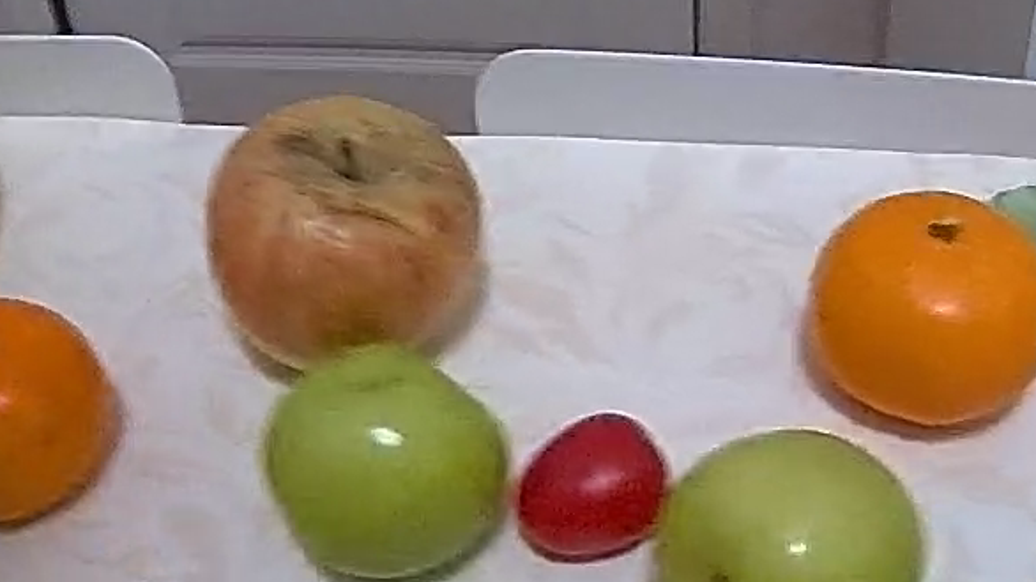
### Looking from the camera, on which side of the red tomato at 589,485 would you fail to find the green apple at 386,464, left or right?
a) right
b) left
a) right

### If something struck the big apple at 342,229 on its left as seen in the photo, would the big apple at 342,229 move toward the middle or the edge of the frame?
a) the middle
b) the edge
a) the middle

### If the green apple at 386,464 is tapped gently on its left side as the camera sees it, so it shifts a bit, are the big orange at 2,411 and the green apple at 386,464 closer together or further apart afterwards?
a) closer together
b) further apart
b) further apart

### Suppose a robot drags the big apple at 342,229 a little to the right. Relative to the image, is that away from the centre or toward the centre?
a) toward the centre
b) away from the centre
a) toward the centre

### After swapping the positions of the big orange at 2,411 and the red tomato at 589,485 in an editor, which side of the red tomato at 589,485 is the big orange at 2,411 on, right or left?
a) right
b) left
a) right

